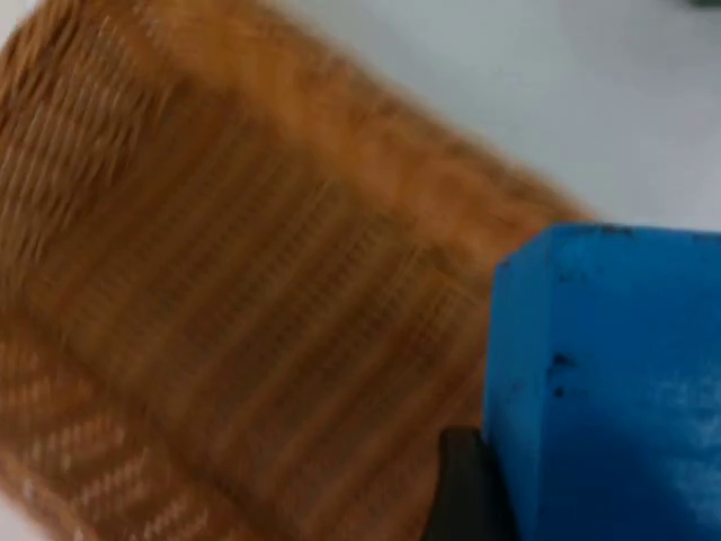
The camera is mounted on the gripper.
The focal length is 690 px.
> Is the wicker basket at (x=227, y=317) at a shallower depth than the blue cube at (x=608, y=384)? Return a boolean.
False
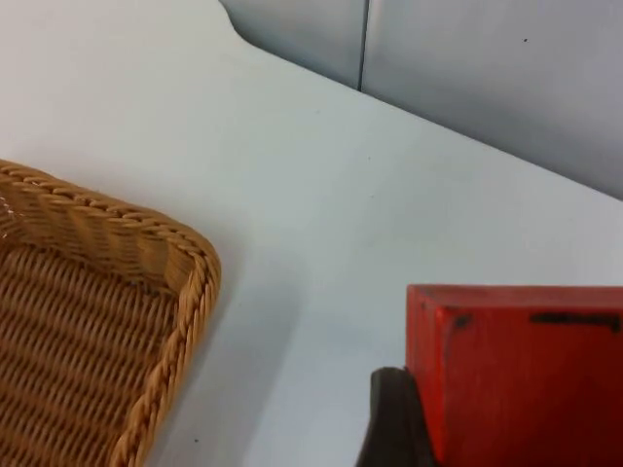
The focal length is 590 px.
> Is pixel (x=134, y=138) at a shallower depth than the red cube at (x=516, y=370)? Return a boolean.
False
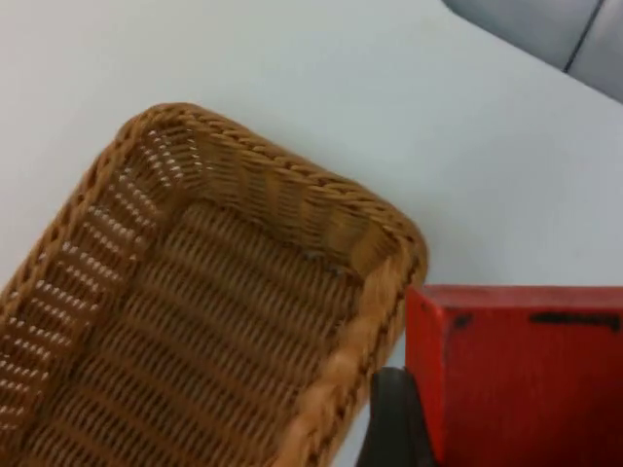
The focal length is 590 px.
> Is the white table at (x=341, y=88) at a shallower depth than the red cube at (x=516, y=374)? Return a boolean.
False
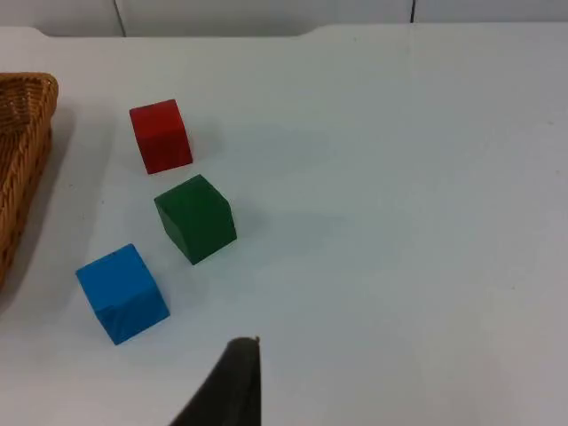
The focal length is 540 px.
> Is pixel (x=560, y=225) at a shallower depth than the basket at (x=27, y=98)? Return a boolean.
True
